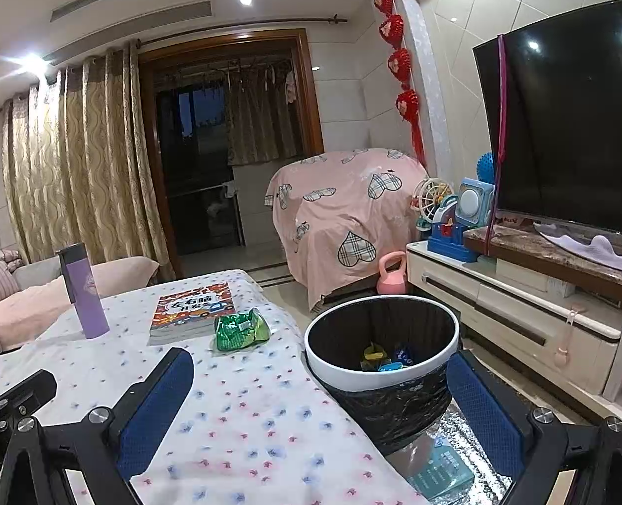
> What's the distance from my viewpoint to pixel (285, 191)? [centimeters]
Around 212.9 centimeters.
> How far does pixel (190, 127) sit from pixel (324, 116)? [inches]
About 75.4 inches, straight-line.
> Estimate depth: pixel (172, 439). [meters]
The camera is 0.251 meters from pixel (172, 439).
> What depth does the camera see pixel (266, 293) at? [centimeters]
Close to 204.8 centimeters.
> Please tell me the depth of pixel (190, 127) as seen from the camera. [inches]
132.1 inches.
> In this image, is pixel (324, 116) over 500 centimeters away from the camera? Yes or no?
no
